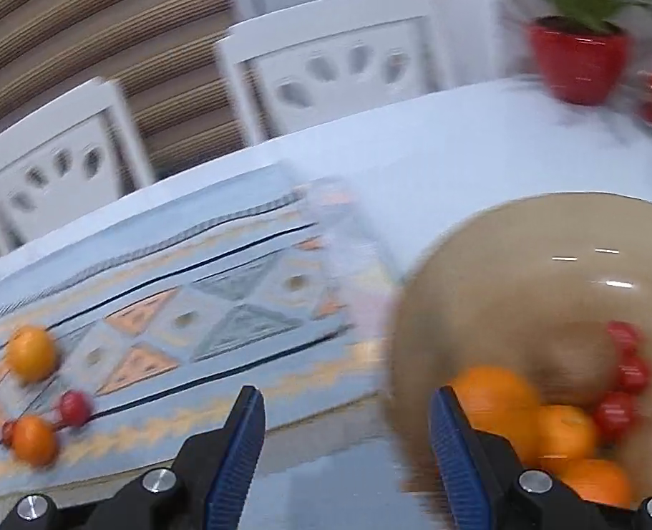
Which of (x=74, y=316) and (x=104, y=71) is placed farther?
(x=104, y=71)

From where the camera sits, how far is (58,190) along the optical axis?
2.352 ft

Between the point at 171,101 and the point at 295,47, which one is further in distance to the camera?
the point at 171,101

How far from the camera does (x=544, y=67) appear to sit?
53.2cm

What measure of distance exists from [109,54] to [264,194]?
1.520 metres

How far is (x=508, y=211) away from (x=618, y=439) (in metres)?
0.168

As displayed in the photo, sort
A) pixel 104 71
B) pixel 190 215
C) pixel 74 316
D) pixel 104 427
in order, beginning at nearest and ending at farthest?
pixel 104 427
pixel 74 316
pixel 190 215
pixel 104 71

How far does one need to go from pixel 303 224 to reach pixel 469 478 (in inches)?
13.89

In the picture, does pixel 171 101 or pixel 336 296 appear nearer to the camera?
pixel 336 296

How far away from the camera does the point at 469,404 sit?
0.633 ft

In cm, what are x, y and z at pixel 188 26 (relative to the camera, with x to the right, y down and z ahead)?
(-55.7, -96.2, 153.4)

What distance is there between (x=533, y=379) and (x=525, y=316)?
0.059 m

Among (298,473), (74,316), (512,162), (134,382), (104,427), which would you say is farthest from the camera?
(512,162)

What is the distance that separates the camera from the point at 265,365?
313mm

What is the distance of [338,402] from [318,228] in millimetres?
180

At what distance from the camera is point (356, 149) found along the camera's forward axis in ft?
1.805

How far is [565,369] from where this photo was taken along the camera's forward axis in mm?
220

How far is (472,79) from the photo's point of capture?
740mm

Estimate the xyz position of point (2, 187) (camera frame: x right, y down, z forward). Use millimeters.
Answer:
(-631, -159, 684)

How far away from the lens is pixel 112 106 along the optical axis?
0.685 m

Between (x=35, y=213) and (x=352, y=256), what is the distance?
0.686 metres

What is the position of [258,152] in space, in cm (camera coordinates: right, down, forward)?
(-9.6, -15.9, 61.0)

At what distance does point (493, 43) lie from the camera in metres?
0.622
